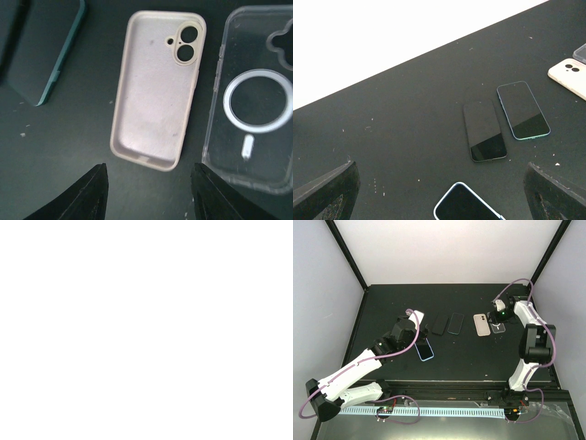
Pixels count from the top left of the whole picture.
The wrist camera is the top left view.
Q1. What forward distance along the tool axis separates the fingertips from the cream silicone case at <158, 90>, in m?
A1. ~0.101 metres

